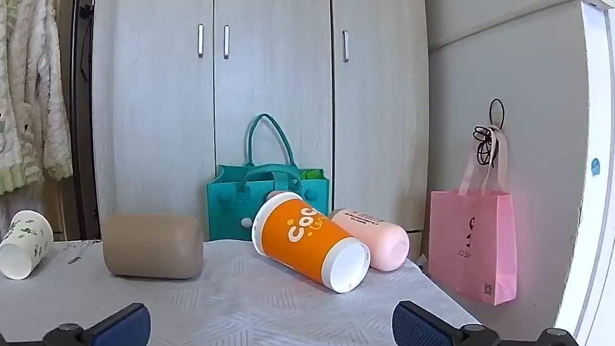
Q: I'm curious, is the orange cup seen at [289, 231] wider than 3 cm?
A) No
B) Yes
A: B)
Q: The spot occupied by the teal bag seen at [241, 188] is where the orange cup seen at [289, 231] needs to end up; what move in the camera's left/right, up/down and forward/back directions gets it there?
A) 8.7 cm right, then 8.8 cm down, then 45.3 cm forward
B) 8.7 cm right, then 8.8 cm up, then 45.3 cm forward
C) 8.7 cm left, then 8.8 cm down, then 45.3 cm forward
D) 8.7 cm left, then 8.8 cm up, then 45.3 cm forward
A: D)
